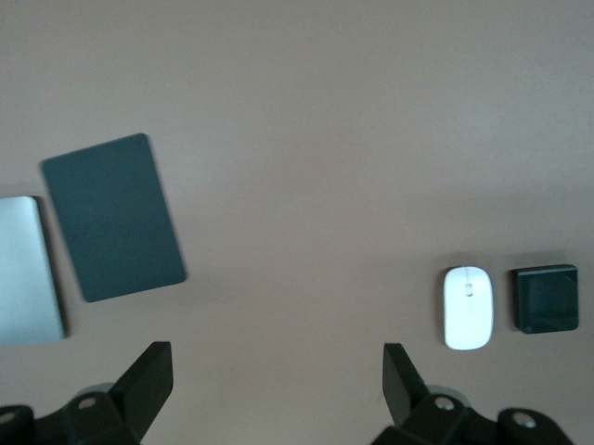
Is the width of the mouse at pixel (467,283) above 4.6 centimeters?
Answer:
Yes
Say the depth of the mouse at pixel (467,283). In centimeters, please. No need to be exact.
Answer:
44 centimeters
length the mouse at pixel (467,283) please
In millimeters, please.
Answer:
110 millimeters
